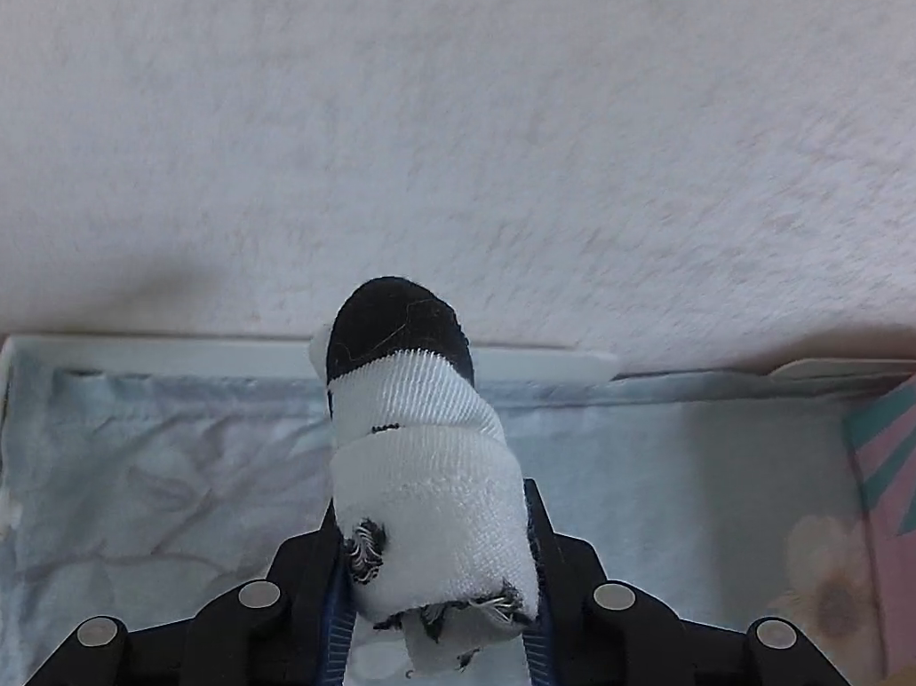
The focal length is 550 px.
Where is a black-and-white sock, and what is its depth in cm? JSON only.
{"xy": [429, 495], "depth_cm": 8.8}
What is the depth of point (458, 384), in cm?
10.3
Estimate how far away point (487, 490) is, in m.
0.089
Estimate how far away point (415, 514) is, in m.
0.087
